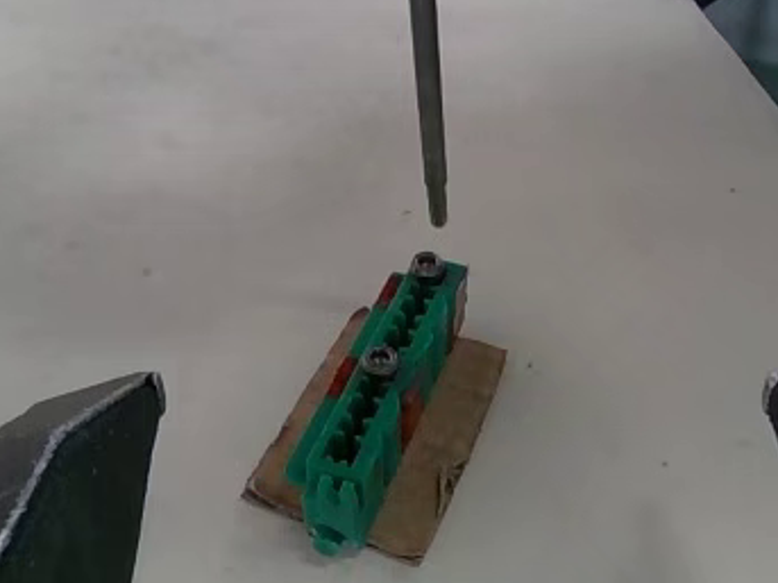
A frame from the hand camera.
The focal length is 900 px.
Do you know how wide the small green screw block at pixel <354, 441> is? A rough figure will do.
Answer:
14 millimeters
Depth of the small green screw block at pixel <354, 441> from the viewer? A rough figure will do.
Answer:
125 millimeters
